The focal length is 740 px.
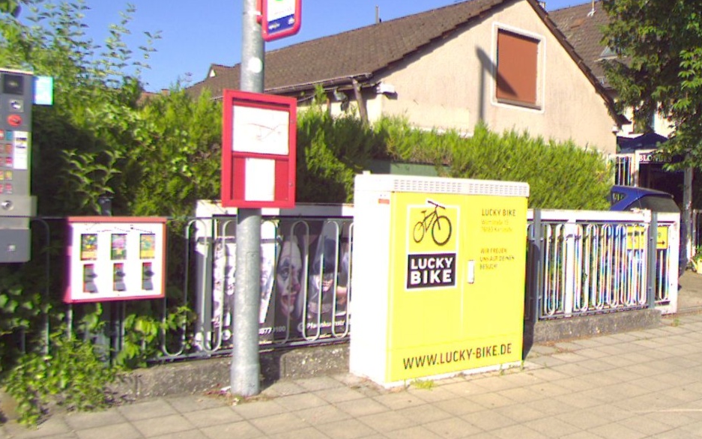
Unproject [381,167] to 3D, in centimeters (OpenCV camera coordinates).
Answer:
(28, -44, 653)

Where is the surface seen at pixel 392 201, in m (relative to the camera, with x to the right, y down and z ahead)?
(0.31, -0.13, 5.41)

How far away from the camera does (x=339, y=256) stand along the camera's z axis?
6.20m

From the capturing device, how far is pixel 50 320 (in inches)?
196

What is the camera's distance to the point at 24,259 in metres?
4.56

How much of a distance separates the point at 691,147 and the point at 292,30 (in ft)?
38.9

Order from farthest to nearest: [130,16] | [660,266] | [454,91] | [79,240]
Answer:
[454,91], [660,266], [130,16], [79,240]

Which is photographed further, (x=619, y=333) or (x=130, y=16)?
(x=619, y=333)

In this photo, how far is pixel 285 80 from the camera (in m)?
14.3

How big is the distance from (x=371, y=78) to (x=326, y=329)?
21.5ft

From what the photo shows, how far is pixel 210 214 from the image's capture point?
17.7 feet

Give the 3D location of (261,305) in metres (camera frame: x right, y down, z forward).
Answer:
(-0.65, 0.63, 5.84)

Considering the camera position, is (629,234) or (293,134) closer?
(293,134)

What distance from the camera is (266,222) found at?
5.91 meters

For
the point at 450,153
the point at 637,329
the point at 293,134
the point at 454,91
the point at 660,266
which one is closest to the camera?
the point at 293,134

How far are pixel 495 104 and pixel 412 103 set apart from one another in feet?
6.60

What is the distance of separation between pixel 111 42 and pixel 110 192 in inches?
40.1

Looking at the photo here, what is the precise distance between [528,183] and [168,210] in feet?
11.8

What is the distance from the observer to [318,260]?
606cm

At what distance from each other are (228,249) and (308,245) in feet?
2.04

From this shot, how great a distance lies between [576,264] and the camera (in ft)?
24.6

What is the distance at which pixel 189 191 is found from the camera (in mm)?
5568

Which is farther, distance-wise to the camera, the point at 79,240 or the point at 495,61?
the point at 495,61
